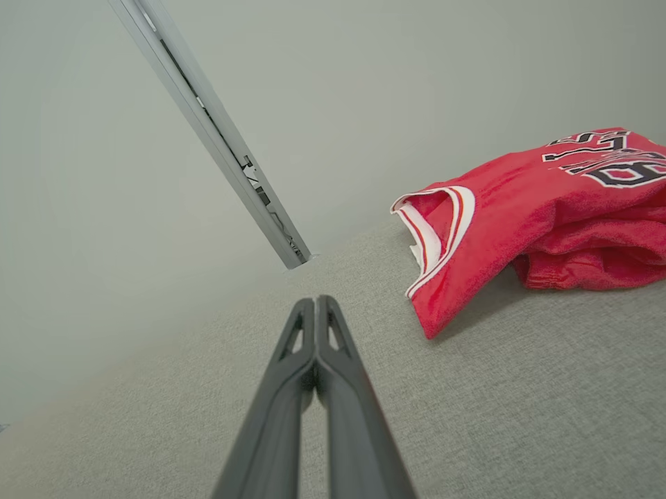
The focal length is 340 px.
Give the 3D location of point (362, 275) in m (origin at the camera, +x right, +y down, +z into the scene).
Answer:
(0.031, 0.028, 0.367)

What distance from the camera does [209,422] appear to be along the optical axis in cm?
29.5

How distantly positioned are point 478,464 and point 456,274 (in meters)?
0.108

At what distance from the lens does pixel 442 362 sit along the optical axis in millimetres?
234

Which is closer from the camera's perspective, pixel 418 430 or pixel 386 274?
pixel 418 430

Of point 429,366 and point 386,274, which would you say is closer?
point 429,366

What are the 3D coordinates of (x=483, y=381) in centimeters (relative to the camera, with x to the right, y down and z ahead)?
(9.1, 8.0, 21.1)

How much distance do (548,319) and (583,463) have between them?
0.088 m

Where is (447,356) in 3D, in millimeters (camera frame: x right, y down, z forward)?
(77, 72, 236)

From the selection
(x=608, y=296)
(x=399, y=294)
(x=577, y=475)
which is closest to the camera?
(x=577, y=475)

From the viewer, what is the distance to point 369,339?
0.927 feet

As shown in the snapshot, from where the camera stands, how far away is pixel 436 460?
188mm

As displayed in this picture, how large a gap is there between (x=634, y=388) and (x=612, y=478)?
0.152 feet

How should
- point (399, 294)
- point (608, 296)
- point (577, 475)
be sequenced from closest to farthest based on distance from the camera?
1. point (577, 475)
2. point (608, 296)
3. point (399, 294)

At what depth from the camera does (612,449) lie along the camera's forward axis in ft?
0.511

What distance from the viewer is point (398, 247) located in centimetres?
37.9

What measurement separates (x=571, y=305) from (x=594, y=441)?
0.086 m

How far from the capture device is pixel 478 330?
241mm

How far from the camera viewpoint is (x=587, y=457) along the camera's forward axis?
158 millimetres

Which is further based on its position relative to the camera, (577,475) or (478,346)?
(478,346)

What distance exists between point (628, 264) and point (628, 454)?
11.6cm

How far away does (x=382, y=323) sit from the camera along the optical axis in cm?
29.1

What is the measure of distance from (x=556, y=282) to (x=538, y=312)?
0.023 m
